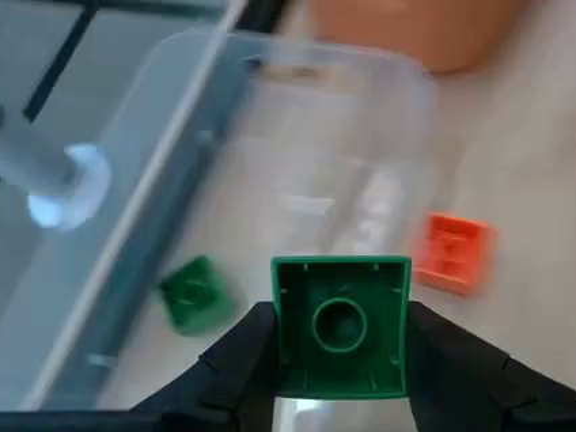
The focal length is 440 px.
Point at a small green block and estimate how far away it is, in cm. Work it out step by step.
Position in the image: (341, 294)
Edge pixels: (341, 257), (341, 398)
Apparent span = 398 - 257 = 141 px
Real span: about 3.2 cm
Depth = focal length * real span / apparent span = 440 * 3.2 / 141 = 10.0 cm
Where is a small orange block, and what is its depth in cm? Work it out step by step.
Position in the image: (453, 253)
Edge pixels: (419, 245), (488, 262)
Apparent span = sqrt((488 - 419)^2 + (262 - 245)^2) = 71 px
Real span: about 3.2 cm
Depth = focal length * real span / apparent span = 440 * 3.2 / 71 = 19.8 cm
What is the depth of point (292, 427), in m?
0.214
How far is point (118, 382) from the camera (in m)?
0.238
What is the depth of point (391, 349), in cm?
10.1
